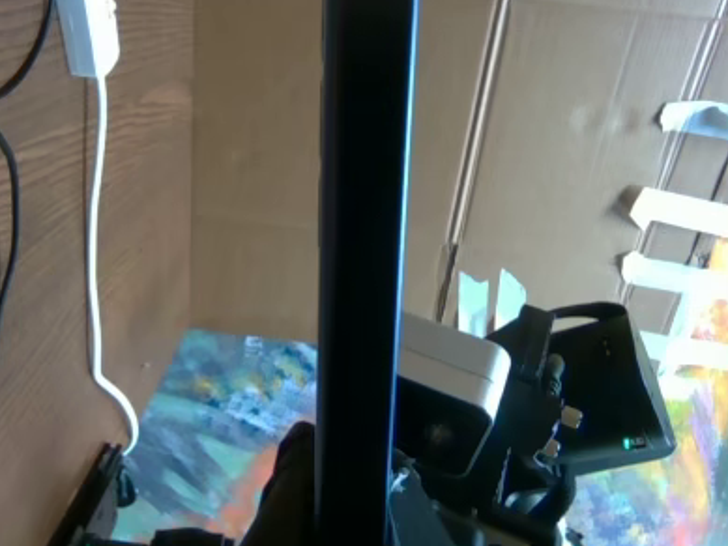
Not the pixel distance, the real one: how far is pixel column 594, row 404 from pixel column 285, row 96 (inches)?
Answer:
30.9 inches
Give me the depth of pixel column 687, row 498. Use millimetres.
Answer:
1291 millimetres
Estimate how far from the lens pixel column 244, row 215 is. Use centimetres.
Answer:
100.5 centimetres
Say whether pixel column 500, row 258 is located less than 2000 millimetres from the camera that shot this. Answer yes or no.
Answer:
Yes
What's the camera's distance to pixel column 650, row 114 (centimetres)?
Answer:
97.0 centimetres
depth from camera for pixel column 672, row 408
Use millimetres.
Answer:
1186 millimetres
